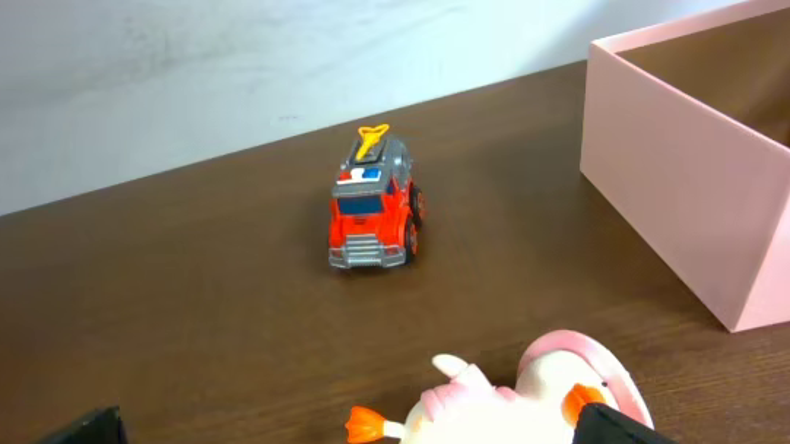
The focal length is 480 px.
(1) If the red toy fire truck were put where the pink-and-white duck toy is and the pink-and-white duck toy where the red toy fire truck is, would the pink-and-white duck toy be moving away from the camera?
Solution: yes
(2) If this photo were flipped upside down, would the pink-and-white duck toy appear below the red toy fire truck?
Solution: no
